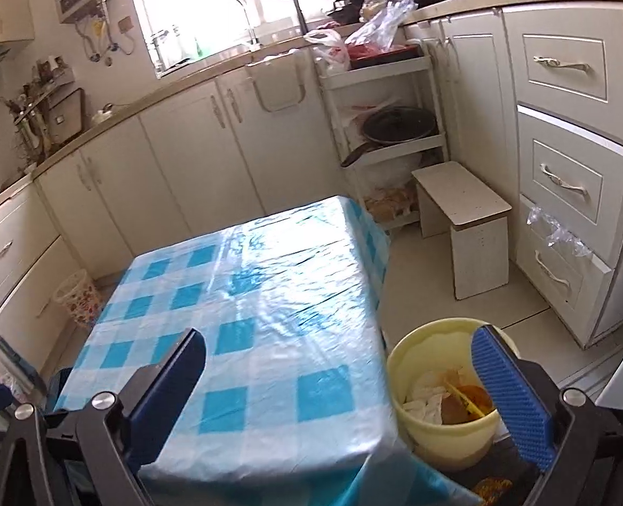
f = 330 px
[request] From the camera, how far is the table at pixel (253, 309)?
[reply] approx. 43.0 cm
[request] Need to know the nearer one: the yellow bin at pixel (445, 437) or the spot at (447, 263).
[reply] the yellow bin at pixel (445, 437)
[request] Camera distance of the spot at (333, 43)?
[reply] approx. 91.3 cm
